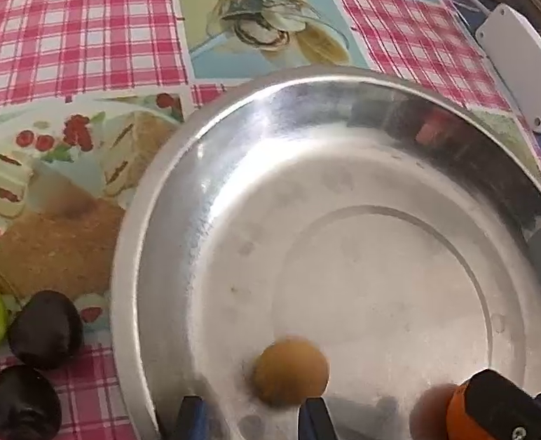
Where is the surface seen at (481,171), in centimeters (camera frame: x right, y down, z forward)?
(11.8, -3.1, 22.2)

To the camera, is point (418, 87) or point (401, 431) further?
point (418, 87)

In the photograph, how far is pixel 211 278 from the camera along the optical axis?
0.168 meters

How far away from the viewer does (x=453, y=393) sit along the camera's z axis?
17.4 cm

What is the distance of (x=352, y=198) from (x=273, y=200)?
4.1cm

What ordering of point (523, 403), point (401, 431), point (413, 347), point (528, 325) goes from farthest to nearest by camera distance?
1. point (528, 325)
2. point (413, 347)
3. point (401, 431)
4. point (523, 403)

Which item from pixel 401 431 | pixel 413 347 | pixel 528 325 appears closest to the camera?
pixel 401 431

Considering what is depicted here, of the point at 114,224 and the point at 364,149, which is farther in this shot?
the point at 364,149

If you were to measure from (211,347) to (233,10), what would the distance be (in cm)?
21.4

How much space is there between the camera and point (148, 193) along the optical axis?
5.69 inches

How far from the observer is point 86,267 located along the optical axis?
0.524ft

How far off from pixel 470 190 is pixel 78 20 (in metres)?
0.250

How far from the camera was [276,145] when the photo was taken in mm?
198

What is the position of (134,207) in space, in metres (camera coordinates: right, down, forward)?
(-0.046, -0.005, 0.141)

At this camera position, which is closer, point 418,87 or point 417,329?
point 417,329

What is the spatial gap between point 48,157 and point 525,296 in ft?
0.833

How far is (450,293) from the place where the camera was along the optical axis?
0.199 meters

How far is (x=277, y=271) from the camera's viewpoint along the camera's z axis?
0.588 ft

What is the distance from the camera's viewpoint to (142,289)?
5.17 inches

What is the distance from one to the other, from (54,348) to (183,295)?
2.05 inches

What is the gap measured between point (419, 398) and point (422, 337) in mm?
28

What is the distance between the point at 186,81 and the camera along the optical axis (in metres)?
0.218

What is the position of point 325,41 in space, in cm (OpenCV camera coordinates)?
(3.7, -11.9, 26.7)
